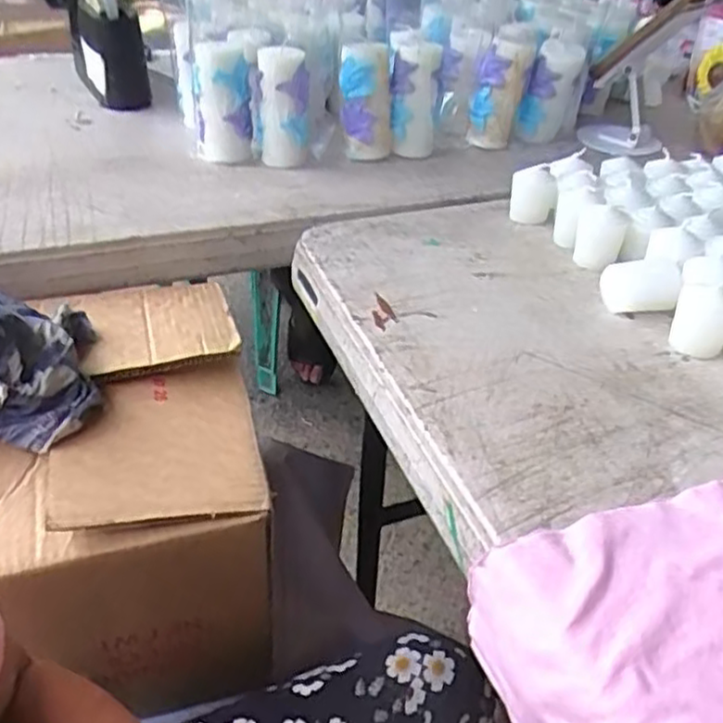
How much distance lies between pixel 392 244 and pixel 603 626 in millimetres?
397

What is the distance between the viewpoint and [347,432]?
5.256 ft

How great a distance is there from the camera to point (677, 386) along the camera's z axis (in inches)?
18.40

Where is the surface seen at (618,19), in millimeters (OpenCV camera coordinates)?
(417, -553, 1171)

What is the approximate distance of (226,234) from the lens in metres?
0.66

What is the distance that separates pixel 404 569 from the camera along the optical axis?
4.169 feet

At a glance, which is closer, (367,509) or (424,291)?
(424,291)

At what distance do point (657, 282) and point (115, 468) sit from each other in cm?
40.1

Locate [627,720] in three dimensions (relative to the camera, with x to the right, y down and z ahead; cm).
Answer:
(10.7, 14.4, 28.9)

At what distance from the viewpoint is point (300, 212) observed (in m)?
0.69

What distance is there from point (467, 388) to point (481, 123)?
1.682 feet

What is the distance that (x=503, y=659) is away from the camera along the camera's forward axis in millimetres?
347

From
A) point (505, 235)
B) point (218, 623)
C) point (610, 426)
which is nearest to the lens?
point (610, 426)

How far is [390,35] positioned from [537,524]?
749mm

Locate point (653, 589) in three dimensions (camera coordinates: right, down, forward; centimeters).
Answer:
(13.6, 10.6, 33.7)

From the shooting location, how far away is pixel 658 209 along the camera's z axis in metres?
0.60

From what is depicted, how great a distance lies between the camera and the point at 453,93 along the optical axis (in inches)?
33.99

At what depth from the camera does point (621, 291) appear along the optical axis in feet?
1.79

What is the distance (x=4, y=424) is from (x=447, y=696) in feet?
1.09

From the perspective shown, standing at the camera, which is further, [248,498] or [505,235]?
[505,235]

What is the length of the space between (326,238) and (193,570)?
0.31m

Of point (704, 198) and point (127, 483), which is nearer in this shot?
point (127, 483)

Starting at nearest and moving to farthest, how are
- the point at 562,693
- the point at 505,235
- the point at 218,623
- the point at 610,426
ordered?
1. the point at 562,693
2. the point at 610,426
3. the point at 218,623
4. the point at 505,235
